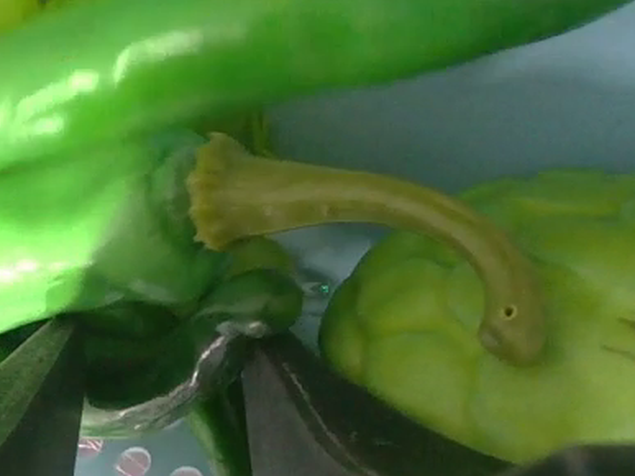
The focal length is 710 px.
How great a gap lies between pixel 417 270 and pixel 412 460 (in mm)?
42

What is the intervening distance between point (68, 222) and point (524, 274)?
0.208 ft

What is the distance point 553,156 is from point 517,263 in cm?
4.5

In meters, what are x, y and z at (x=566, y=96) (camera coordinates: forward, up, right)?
(0.134, 0.025, 0.042)

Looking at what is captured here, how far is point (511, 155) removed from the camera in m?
0.144

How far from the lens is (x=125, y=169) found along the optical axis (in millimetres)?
99

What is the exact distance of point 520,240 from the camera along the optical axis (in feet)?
0.364

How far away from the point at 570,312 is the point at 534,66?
49 millimetres

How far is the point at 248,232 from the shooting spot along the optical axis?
0.362 feet

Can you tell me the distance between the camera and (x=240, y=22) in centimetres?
9.0

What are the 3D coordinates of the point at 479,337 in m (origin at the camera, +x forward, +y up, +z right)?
(0.104, -0.014, 0.022)

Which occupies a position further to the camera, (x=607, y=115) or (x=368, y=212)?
(x=607, y=115)

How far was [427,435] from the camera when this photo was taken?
0.088m

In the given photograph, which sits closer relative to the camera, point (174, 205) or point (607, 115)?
point (174, 205)

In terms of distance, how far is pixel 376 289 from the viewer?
117 mm

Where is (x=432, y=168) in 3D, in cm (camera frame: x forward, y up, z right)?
(15.1, 1.4, 2.2)

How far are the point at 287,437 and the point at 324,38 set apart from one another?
52 millimetres

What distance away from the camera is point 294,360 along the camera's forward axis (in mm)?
114

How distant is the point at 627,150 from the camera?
0.136 metres

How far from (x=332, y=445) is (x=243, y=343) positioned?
1.72 inches

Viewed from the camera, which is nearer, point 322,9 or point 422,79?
point 322,9
